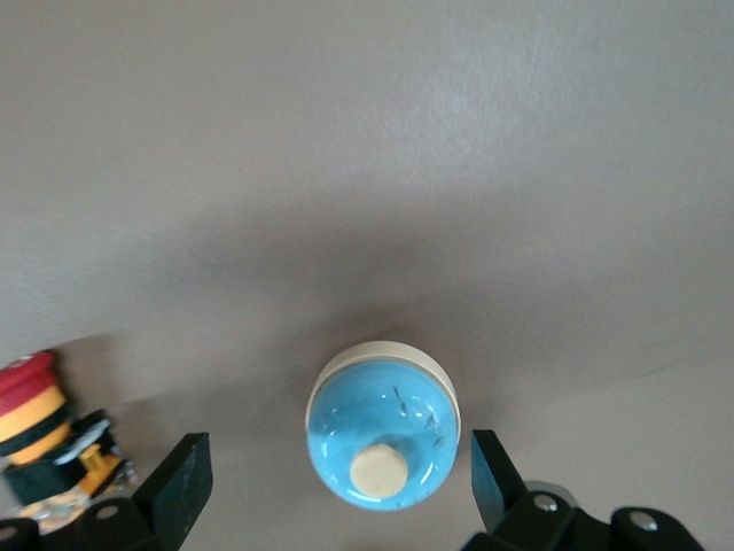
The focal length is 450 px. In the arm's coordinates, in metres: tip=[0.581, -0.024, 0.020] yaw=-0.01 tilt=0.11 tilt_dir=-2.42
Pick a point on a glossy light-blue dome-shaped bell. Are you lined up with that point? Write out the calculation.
Glossy light-blue dome-shaped bell: at (383, 421)
Spot straight below the gripper: (340, 439)
Error right in the image ~ 0.016 m
Error up in the image ~ 0.011 m
Image right, in the arm's axes = (cos(yaw), sin(yaw)) = (cos(-0.01), sin(-0.01)) = (1.000, -0.010)
Image up, in the arm's axes = (-sin(yaw), cos(yaw)) = (0.010, 1.000)
Move = error right * image right + error up * image up = 0.016 * (1.000, -0.010) + 0.011 * (0.010, 1.000) = (0.016, 0.011) m
Goal = tip + move = (0.581, -0.024) + (0.016, 0.011) = (0.597, -0.013) m
Length of the move = sqrt(0.016**2 + 0.011**2) = 0.019 m
Lined up (within 0.02 m)? 0.019 < 0.02, so yes
